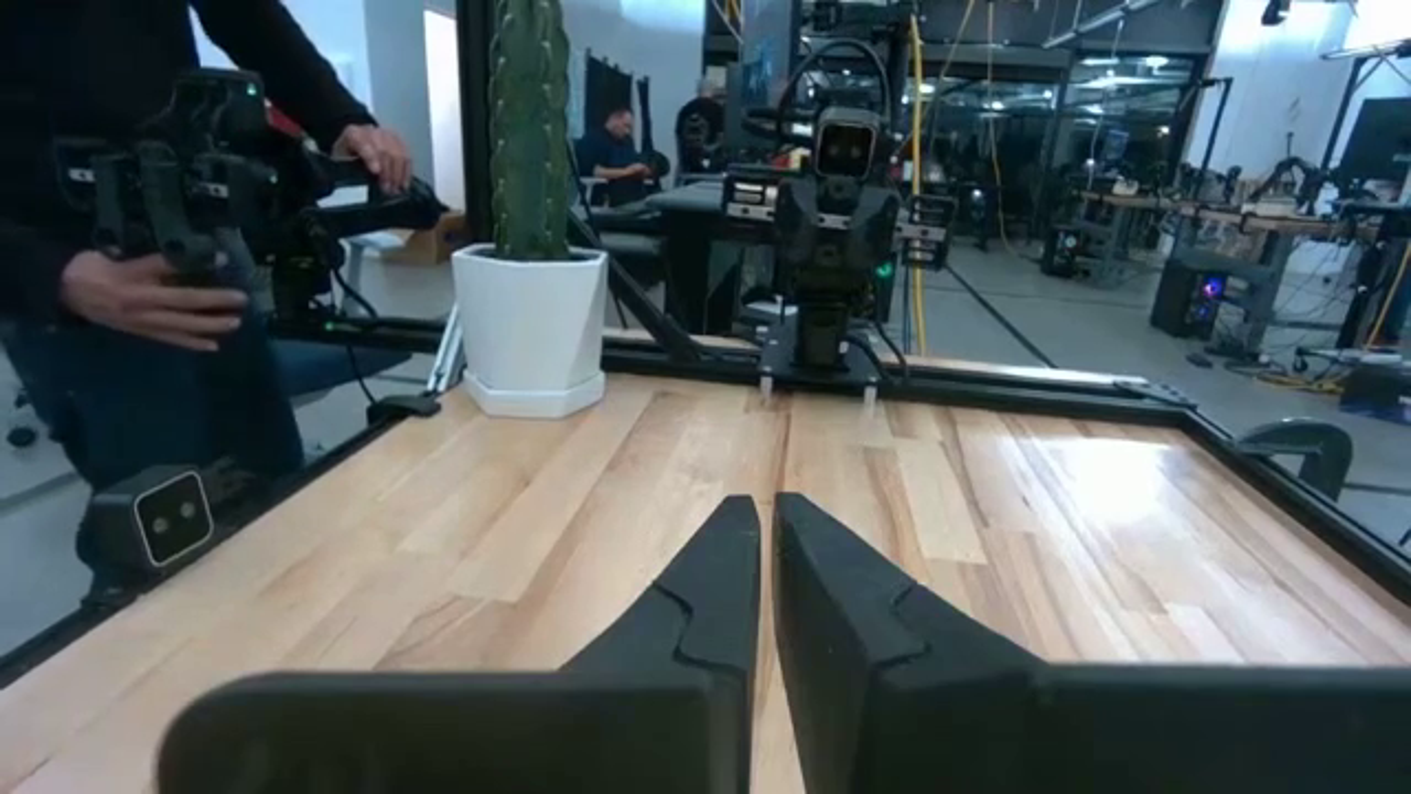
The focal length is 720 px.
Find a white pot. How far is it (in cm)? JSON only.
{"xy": [532, 301], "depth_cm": 60.0}
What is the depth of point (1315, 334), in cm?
436.2
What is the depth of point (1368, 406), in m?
3.490
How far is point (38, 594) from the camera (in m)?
1.634
